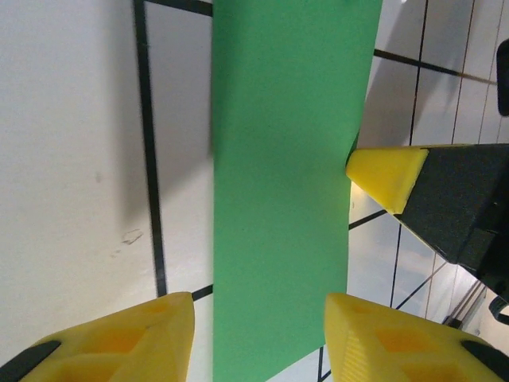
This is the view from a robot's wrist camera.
* **the green sheet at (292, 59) lateral offset relative to the gripper:** 1.5 centimeters to the right
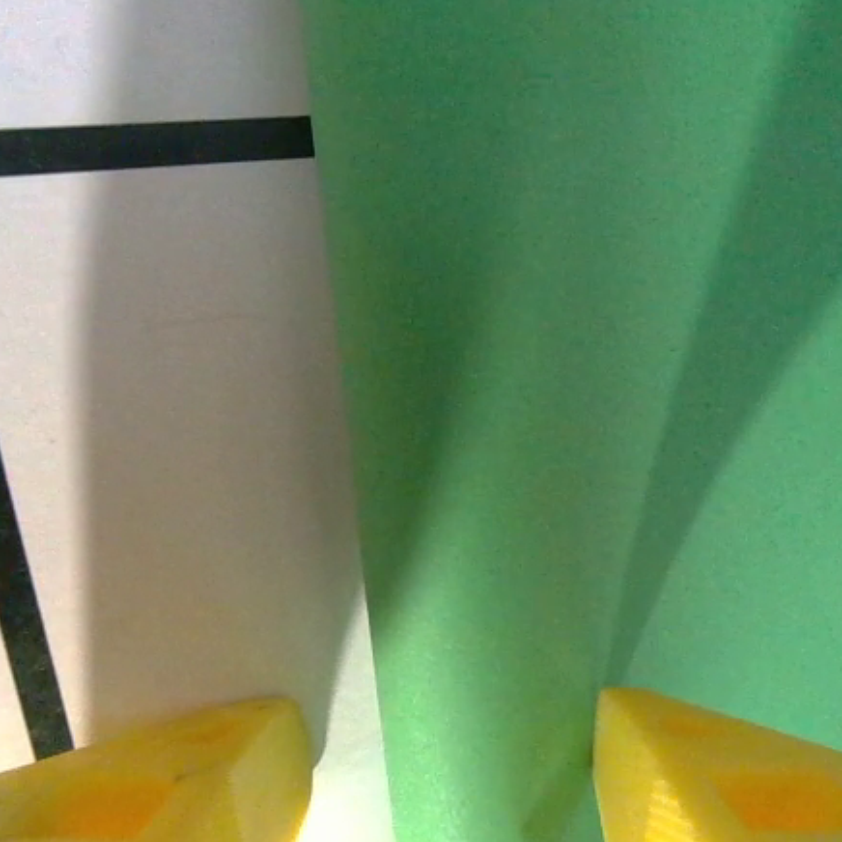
* **the green sheet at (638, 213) lateral offset relative to the gripper:** 2.3 centimeters to the right
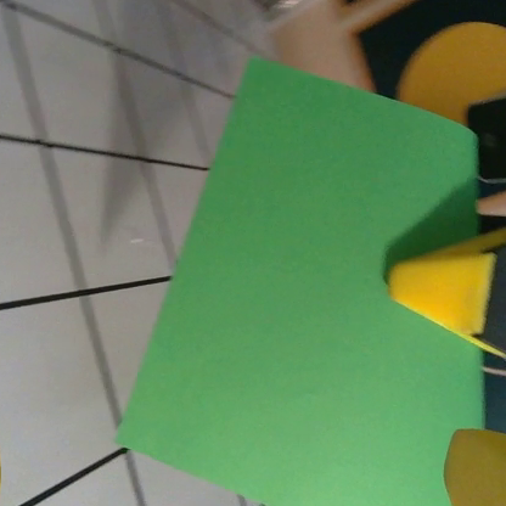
* **the green sheet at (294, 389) lateral offset relative to the gripper:** 3.3 centimeters to the right
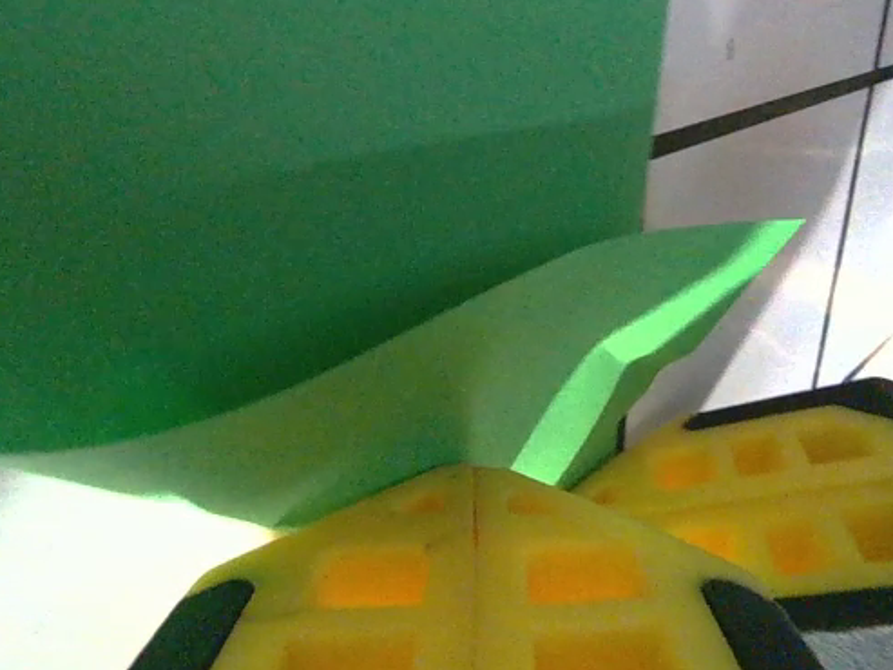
* **the green paper at (520, 379) lateral offset relative to the gripper:** 0.7 centimeters to the right
